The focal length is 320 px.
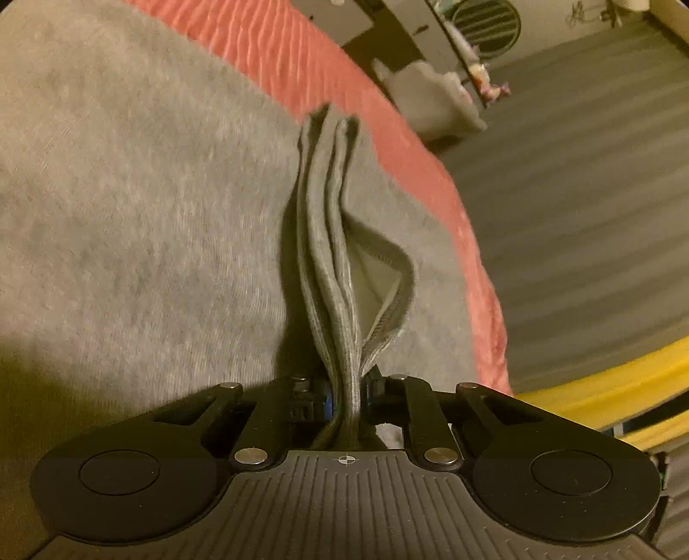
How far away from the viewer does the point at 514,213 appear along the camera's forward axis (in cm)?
134.6

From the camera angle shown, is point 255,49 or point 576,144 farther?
point 576,144

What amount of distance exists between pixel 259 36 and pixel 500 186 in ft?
4.847

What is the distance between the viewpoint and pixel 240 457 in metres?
0.063

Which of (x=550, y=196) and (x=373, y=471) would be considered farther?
(x=550, y=196)

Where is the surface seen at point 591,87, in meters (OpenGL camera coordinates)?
(1.351, 1.130, -1.155)

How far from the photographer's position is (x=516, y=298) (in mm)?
1266

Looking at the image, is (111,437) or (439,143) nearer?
(111,437)

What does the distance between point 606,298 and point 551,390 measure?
0.458 metres

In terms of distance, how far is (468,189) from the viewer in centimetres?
151.1

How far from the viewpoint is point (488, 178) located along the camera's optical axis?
4.791 feet

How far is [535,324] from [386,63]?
1.387 metres

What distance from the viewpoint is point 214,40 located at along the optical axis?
16.5 cm

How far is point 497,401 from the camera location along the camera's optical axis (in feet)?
0.279

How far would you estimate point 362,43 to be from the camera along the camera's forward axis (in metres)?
1.179

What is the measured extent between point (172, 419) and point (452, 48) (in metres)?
1.741

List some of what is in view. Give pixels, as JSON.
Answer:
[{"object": "pants", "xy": [128, 215]}]

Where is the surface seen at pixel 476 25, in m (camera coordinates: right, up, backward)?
(0.742, 1.540, -1.307)
